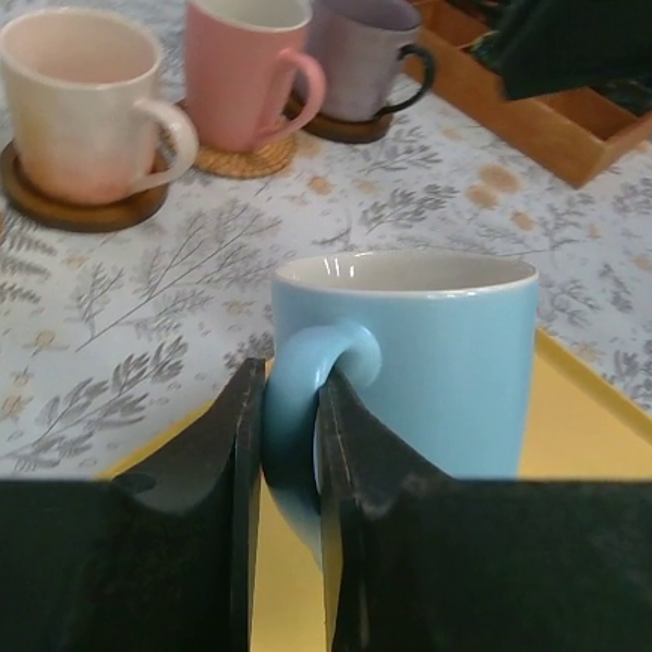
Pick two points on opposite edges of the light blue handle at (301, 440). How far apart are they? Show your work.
Actual size ≈ 4.5 cm
Edges: (280, 509), (340, 321)
Size in the image = √((340 − 280)² + (509 − 321)²) = 197 px
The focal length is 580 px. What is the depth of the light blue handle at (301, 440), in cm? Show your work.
Distance from the camera = focal length × actual size ÷ size in the image = 580 × 4.5 ÷ 197 = 13.2 cm
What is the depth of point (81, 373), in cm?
30.0
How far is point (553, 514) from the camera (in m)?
0.033
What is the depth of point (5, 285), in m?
0.325
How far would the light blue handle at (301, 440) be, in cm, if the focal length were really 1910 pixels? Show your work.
Distance from the camera = focal length × actual size ÷ size in the image = 1910 × 4.5 ÷ 197 = 43.6 cm
